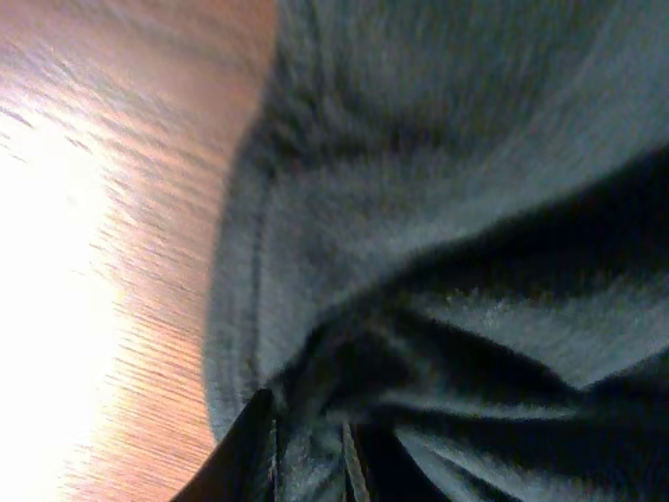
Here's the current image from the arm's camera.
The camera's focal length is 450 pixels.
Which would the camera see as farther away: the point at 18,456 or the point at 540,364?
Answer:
The point at 18,456.
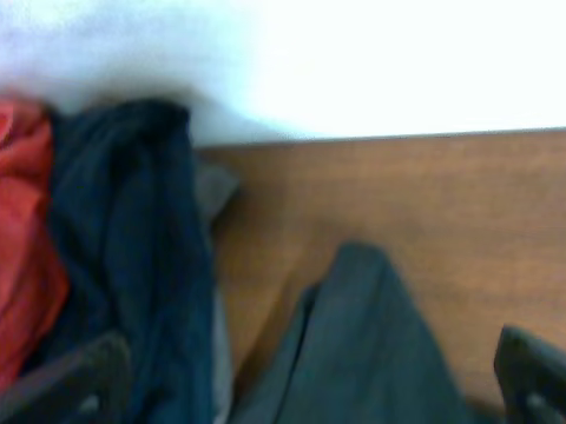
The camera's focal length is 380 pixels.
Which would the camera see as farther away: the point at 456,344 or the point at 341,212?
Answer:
The point at 341,212.
